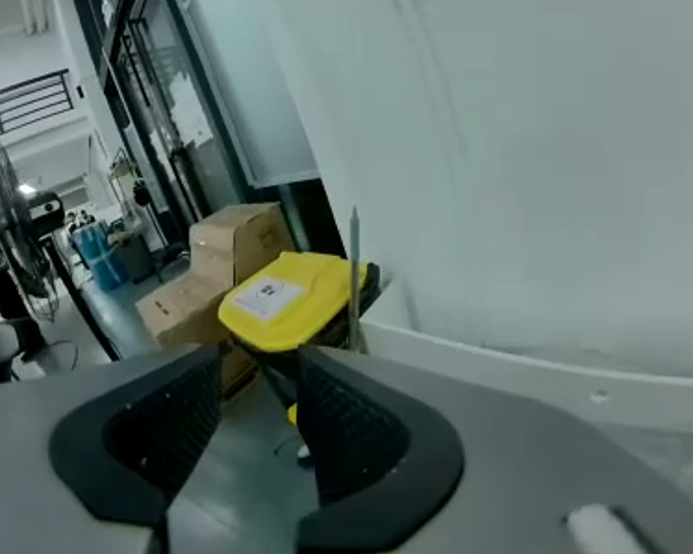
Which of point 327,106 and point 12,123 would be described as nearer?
point 327,106

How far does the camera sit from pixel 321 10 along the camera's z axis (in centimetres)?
47.0

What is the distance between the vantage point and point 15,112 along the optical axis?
1785 millimetres

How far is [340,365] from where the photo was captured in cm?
10.1

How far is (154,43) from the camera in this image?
4.154 feet

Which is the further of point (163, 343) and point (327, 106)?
point (163, 343)

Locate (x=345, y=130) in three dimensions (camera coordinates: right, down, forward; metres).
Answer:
(0.013, -0.354, 0.642)

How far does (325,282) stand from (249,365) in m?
0.659

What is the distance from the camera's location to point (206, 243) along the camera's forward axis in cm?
119.5

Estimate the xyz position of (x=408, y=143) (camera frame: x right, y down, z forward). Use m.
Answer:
(0.148, -0.282, 0.590)

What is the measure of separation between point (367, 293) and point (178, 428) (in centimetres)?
70.3

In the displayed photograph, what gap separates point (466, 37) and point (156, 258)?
357.5cm

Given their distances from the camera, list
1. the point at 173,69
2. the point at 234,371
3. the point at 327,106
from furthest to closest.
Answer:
the point at 173,69 → the point at 234,371 → the point at 327,106

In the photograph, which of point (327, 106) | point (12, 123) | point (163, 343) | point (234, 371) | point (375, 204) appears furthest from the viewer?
point (12, 123)

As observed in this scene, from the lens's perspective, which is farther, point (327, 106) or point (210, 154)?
point (210, 154)

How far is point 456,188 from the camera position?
0.594 metres

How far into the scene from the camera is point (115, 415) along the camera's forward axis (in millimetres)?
50

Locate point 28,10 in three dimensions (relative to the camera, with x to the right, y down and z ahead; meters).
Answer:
(-4.337, -3.763, 1.098)

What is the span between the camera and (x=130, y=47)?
1384 mm

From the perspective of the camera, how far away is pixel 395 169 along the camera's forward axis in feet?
2.105

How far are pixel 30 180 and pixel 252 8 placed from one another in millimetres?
4914

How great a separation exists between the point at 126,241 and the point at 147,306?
2.330m

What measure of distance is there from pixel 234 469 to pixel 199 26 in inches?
84.61
